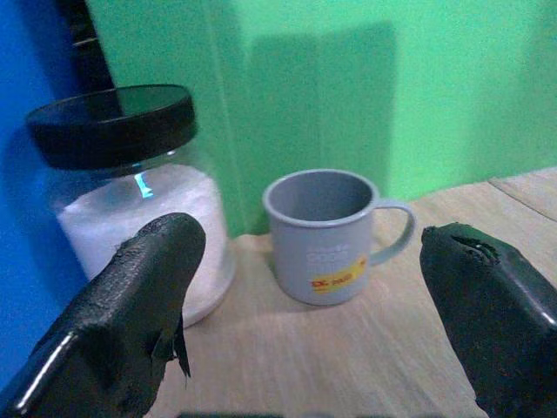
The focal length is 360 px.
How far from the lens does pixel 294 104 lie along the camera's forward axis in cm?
29.9

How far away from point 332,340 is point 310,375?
0.104ft

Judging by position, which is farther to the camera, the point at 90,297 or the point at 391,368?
the point at 391,368

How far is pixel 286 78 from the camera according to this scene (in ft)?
0.941

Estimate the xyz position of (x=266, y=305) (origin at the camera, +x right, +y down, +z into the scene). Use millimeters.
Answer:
(-12, 74, 281)

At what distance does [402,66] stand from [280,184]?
15.4 centimetres

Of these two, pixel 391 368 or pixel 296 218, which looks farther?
pixel 296 218

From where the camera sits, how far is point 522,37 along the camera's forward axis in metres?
0.327

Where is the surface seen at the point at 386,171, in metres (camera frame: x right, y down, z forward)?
(0.107, -0.041, 0.360)

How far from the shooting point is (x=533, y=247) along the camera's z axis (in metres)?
0.308

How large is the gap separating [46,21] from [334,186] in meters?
0.246

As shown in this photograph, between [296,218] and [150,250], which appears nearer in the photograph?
[150,250]

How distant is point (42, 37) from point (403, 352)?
0.332 m

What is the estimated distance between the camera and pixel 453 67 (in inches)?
12.75

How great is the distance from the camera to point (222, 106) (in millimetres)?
284

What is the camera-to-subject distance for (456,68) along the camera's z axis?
325 millimetres

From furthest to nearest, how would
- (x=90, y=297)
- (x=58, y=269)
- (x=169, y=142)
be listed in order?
(x=58, y=269), (x=169, y=142), (x=90, y=297)

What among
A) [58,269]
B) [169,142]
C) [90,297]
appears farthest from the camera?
[58,269]

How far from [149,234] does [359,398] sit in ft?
0.617

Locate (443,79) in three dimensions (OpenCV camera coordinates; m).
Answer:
(0.151, -0.123, 0.327)

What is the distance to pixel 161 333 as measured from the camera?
0.248ft

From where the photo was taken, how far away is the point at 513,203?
1.205ft
